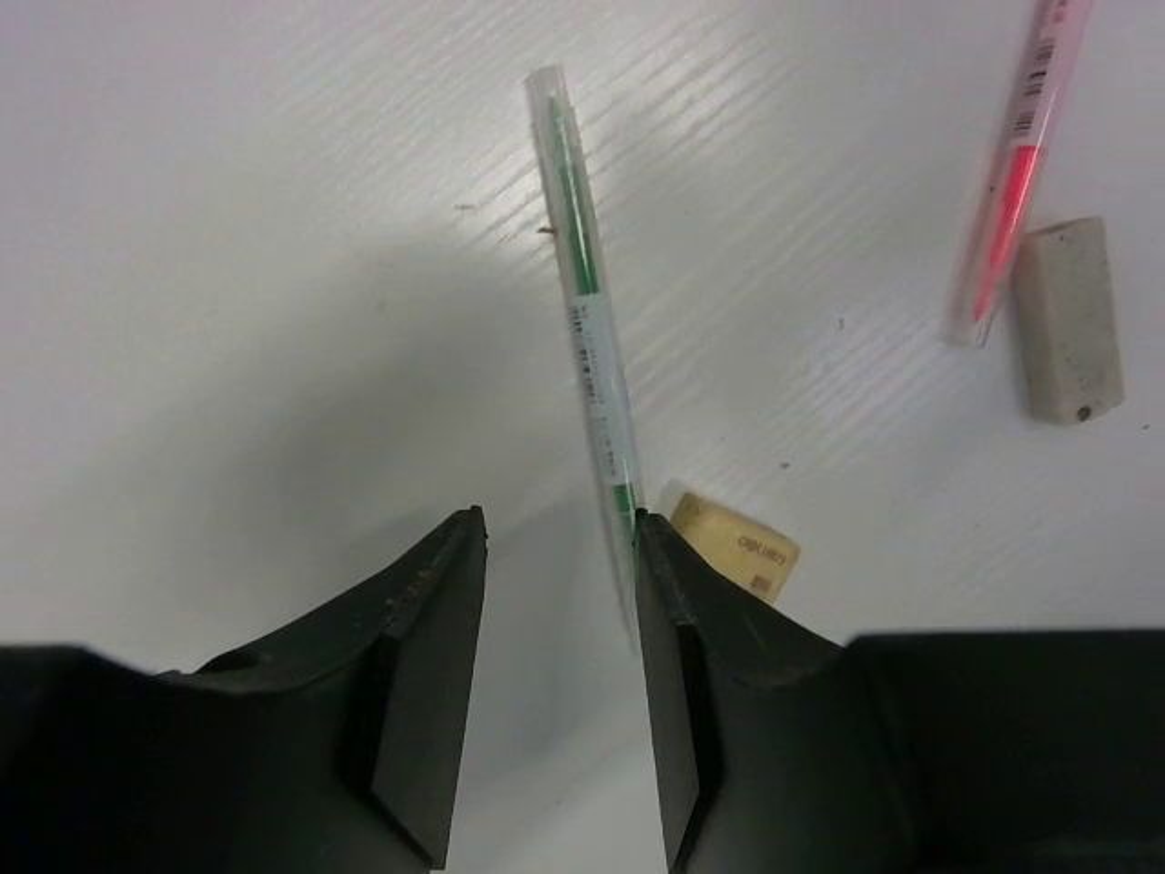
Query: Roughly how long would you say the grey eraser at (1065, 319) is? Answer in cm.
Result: 5.5 cm
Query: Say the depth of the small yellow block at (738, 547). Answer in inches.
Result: 7.3 in
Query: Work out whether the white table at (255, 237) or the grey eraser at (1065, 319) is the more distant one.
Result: The grey eraser
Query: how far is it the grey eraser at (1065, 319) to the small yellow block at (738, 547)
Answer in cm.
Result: 10.9 cm
